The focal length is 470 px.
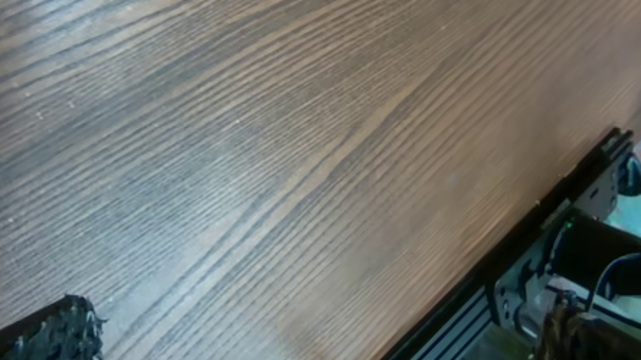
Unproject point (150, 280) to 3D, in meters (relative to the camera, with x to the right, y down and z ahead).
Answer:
(-0.090, 0.053, 0.252)

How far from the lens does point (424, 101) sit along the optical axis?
0.324 meters

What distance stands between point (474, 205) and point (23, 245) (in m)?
0.326

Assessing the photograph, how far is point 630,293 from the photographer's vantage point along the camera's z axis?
0.367m

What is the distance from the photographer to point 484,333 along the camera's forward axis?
0.442 meters

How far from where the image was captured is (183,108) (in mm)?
229

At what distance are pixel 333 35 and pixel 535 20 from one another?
197 millimetres

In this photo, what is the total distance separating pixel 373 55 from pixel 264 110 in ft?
0.262

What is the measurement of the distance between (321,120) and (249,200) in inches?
2.51

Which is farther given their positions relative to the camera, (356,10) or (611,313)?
(611,313)

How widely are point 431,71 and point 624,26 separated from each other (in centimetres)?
26.9

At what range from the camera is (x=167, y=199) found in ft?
0.792

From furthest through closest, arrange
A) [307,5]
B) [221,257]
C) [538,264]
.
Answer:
[538,264] > [221,257] > [307,5]

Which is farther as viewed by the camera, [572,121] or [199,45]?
[572,121]

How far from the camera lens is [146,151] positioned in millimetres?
227

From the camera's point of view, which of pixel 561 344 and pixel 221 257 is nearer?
pixel 561 344

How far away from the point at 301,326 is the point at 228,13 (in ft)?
0.698

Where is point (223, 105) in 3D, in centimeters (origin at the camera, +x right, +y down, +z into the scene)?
(-5.0, -3.9, 24.1)

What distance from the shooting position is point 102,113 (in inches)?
8.25

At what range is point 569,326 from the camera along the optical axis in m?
0.090

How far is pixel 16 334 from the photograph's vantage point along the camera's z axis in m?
0.076

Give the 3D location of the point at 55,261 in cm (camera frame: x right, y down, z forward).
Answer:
(-12.4, 3.8, 22.0)

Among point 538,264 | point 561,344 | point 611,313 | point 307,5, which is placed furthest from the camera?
point 538,264
